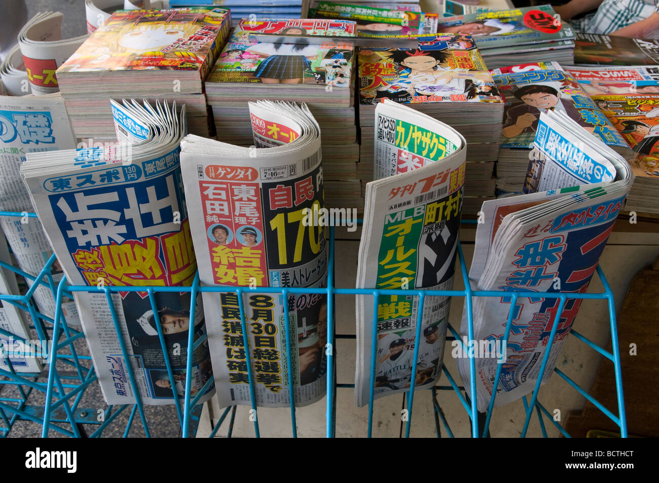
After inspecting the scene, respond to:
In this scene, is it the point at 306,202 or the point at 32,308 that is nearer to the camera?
the point at 306,202

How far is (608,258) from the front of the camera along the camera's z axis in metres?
1.01

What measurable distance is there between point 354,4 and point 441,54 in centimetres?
45

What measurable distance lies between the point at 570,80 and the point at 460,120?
1.14 ft

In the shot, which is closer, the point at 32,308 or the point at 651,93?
the point at 32,308

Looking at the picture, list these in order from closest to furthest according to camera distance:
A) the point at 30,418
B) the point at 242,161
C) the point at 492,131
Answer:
the point at 242,161
the point at 492,131
the point at 30,418

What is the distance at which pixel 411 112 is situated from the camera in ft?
2.20

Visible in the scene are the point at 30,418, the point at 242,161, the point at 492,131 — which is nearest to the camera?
the point at 242,161

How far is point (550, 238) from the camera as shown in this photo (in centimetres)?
63

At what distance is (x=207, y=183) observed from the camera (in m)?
0.62

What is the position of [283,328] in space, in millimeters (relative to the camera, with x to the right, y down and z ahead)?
(-71, 134, 767)

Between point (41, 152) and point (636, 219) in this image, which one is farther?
point (636, 219)

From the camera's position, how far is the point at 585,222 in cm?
63

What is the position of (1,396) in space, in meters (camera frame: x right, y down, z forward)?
(-1.09, 0.51, 1.65)

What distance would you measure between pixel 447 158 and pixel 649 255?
650 mm

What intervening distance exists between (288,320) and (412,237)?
0.73 feet

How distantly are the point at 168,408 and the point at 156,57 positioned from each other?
4.30 ft

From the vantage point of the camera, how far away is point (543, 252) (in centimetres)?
64

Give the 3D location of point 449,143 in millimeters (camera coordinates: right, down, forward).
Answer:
(157, -128, 648)

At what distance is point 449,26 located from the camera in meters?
1.17

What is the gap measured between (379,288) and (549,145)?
0.32 m

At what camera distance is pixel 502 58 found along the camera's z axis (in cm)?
105

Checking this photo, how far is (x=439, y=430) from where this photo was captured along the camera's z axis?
3.62 ft
